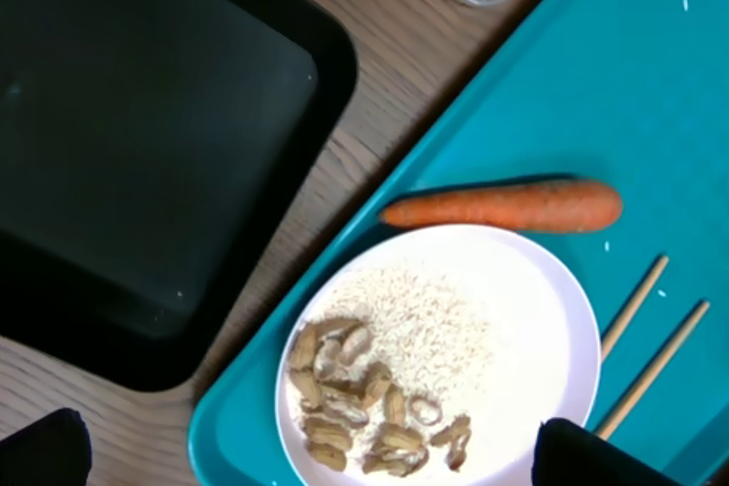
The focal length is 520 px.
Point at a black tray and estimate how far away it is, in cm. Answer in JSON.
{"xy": [67, 117], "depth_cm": 24.0}
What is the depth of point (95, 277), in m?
0.26
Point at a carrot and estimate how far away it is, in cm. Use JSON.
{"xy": [552, 205], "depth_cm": 26.9}
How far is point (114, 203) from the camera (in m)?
0.25
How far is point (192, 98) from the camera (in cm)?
24.7
